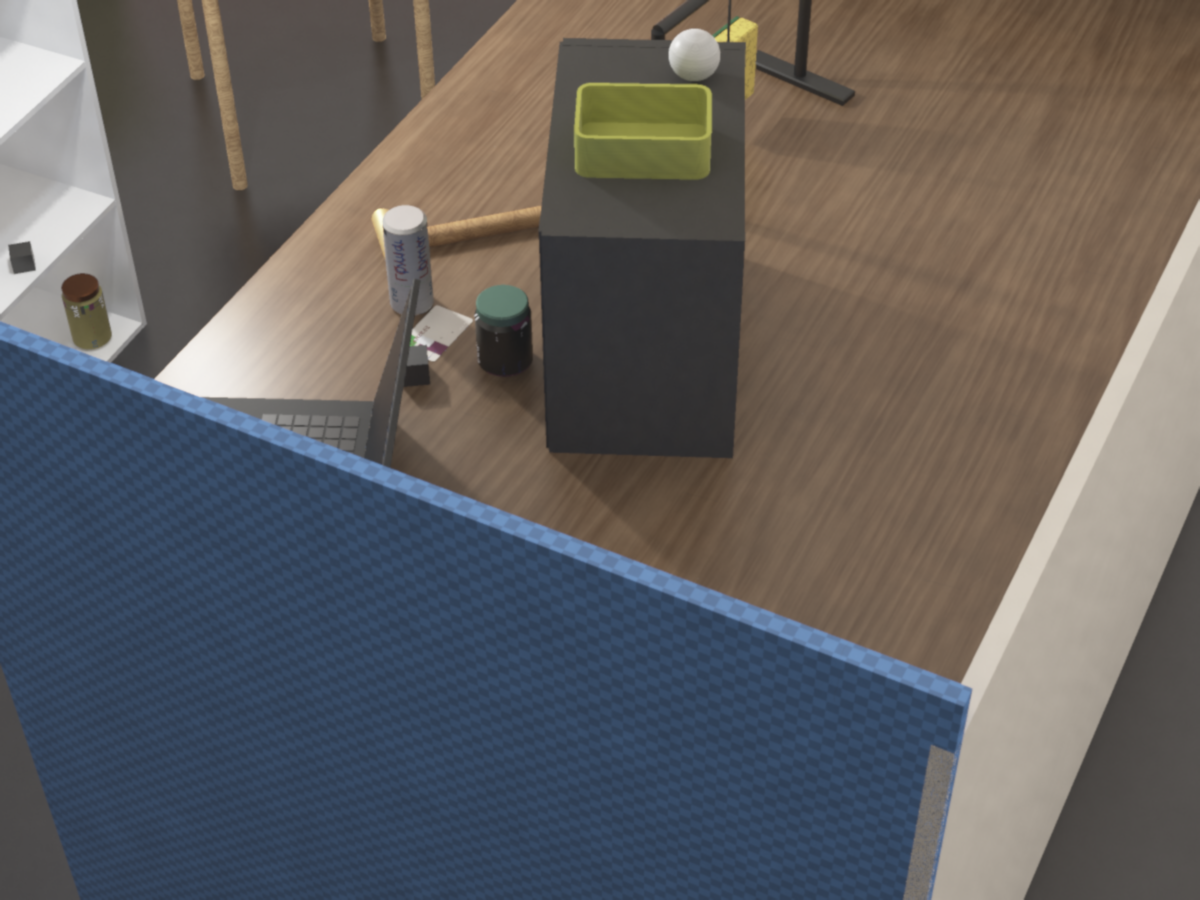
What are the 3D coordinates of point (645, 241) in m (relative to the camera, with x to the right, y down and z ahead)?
(0.046, -0.213, 2.120)

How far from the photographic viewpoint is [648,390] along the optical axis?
227.0cm

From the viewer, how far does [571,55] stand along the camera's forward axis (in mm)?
2345

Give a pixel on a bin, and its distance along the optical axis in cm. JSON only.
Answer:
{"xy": [643, 131], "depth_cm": 224.0}

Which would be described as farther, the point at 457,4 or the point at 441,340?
the point at 457,4

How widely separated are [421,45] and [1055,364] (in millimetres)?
1776

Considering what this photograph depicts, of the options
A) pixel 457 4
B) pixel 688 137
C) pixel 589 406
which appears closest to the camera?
pixel 688 137

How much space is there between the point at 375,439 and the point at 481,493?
0.490 feet

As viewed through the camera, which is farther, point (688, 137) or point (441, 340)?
point (441, 340)

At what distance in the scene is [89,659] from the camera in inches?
88.56

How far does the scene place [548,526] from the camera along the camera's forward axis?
2.268 m

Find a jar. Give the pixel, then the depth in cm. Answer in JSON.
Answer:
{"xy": [503, 330], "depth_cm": 237.8}

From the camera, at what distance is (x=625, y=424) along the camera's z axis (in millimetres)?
2309

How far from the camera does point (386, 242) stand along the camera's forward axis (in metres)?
2.439

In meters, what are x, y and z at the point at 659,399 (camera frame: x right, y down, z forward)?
(0.065, -0.055, 2.279)

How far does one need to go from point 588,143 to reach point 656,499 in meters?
0.405

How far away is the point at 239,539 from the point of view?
1.945 meters

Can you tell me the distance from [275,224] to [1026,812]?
6.534 feet

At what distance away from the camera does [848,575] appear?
221.6cm
